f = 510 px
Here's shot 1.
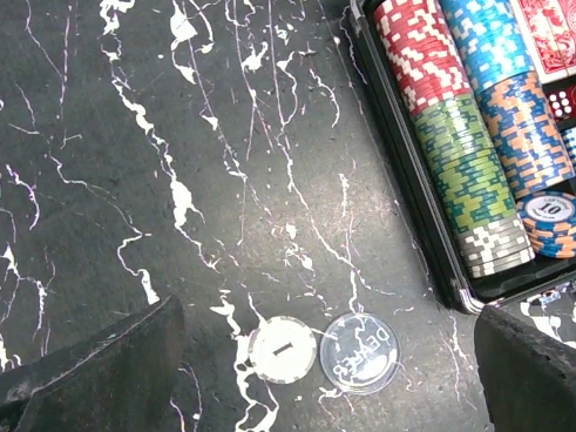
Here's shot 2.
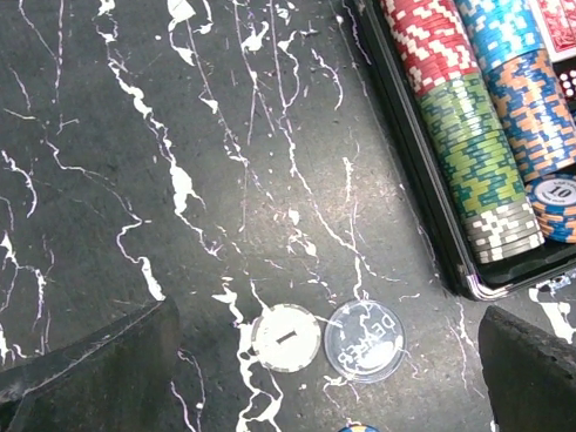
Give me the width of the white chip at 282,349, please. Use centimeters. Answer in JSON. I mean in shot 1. {"value_cm": 4.0}
